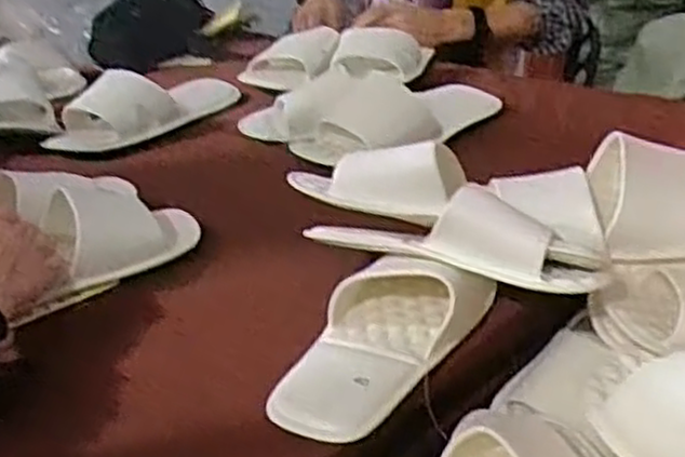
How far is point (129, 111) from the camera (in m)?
0.983
